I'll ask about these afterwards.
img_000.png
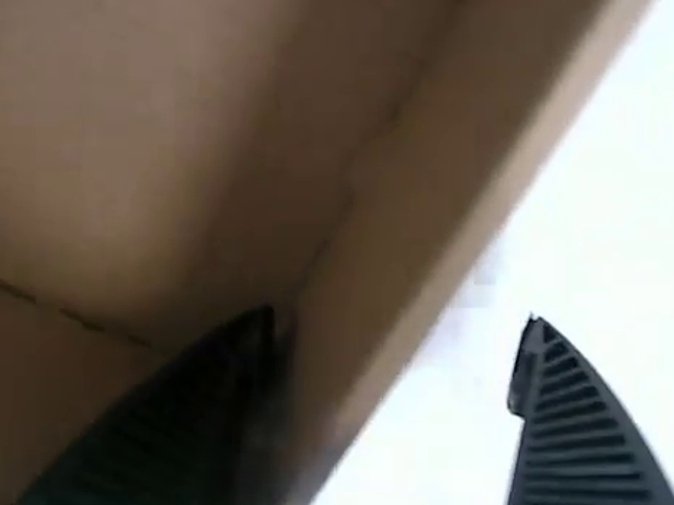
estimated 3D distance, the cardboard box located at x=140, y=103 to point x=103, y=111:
0.7 cm
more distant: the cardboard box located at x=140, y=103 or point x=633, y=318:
point x=633, y=318
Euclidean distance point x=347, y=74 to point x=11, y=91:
6.6 cm
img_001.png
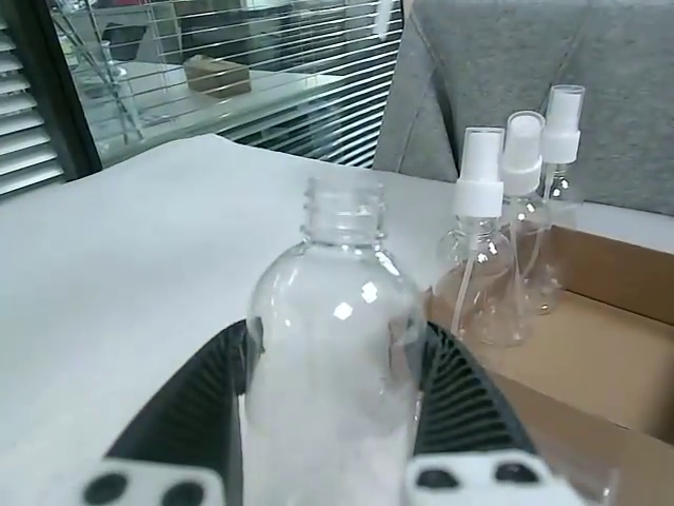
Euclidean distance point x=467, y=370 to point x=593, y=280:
31.8 cm
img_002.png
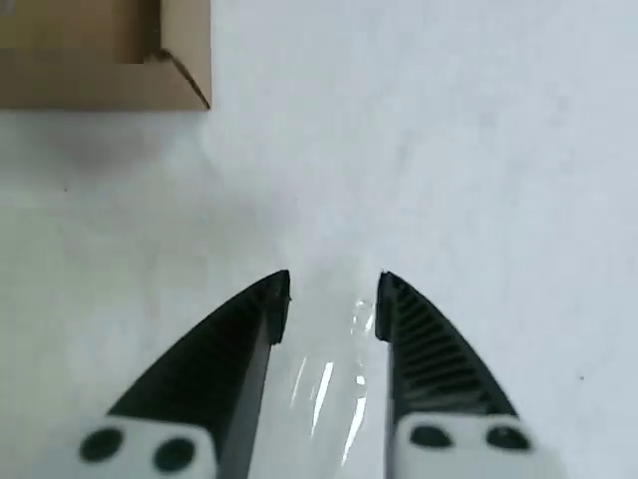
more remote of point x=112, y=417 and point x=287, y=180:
point x=287, y=180
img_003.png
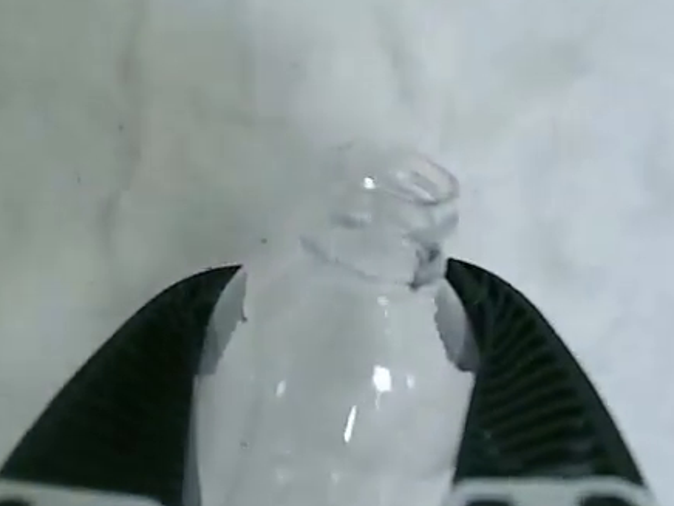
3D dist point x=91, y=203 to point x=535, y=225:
9.9 cm
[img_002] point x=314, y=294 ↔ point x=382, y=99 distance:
9.3 cm
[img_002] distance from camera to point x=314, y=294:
19.8 cm
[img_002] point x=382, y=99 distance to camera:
20.4 cm
